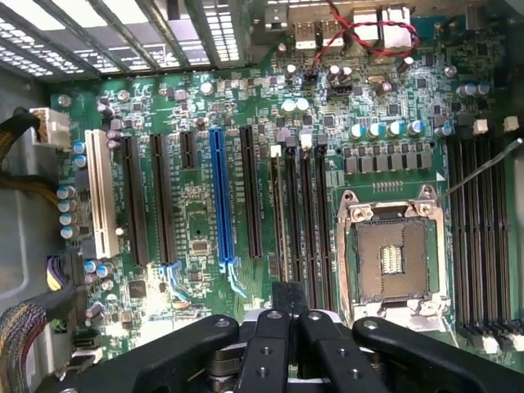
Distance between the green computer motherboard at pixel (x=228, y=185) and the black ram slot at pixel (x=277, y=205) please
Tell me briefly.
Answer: ~37 mm
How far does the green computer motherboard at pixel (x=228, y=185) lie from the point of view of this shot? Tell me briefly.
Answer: Roughly 224 mm.
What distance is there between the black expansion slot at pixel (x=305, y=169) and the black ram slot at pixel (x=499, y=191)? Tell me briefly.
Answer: 136 mm
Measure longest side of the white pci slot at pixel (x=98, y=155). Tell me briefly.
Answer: Probably 84 mm.
